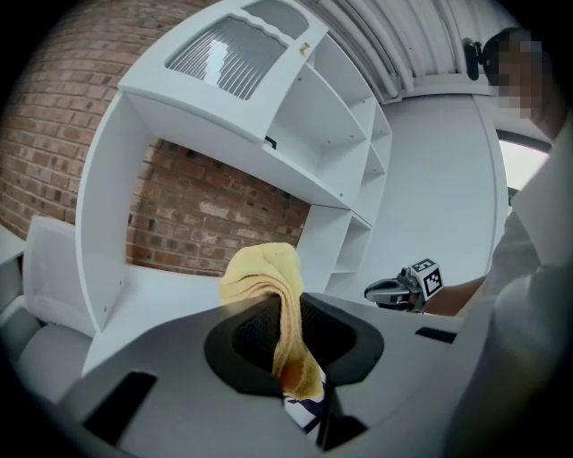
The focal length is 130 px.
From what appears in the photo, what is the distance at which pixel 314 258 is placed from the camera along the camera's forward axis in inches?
23.13

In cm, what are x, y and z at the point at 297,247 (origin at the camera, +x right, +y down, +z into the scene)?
(4.7, 9.6, 67.9)

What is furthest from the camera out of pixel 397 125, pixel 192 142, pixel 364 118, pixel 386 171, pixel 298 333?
pixel 397 125

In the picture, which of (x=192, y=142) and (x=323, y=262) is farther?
(x=323, y=262)

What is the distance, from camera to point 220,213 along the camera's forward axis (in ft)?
1.692

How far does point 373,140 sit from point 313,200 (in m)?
0.673

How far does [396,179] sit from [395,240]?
480mm

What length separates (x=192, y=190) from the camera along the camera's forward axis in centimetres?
43.3

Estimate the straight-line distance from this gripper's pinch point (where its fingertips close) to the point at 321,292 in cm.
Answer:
47.4

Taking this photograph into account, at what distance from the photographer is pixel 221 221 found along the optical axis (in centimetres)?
52.5

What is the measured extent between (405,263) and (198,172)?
1.247 metres

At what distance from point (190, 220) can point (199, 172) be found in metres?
0.186

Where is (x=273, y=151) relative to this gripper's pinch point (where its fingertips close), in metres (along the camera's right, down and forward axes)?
(-0.040, -0.217, 0.153)

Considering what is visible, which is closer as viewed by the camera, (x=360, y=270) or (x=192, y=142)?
(x=192, y=142)

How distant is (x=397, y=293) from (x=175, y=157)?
0.766 m

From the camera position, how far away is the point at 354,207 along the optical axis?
50.5 cm

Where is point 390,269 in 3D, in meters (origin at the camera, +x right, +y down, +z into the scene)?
(0.710, 0.287, 0.787)

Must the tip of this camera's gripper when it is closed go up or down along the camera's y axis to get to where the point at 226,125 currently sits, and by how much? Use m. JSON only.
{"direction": "up", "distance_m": 0.234}

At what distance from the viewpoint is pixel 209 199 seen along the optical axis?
18.74 inches

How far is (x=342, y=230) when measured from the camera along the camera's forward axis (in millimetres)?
515

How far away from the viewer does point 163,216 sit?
38.8 centimetres

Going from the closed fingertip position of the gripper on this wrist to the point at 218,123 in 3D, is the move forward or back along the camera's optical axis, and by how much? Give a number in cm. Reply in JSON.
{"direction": "forward", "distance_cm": 7.7}

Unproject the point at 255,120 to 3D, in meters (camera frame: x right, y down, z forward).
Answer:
(-0.060, -0.197, 0.203)

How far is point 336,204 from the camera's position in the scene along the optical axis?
50.6 cm

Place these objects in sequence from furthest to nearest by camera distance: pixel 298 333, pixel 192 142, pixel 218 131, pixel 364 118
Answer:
pixel 364 118
pixel 192 142
pixel 218 131
pixel 298 333

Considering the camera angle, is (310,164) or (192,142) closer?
(192,142)

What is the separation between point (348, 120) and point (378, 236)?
81.2 cm
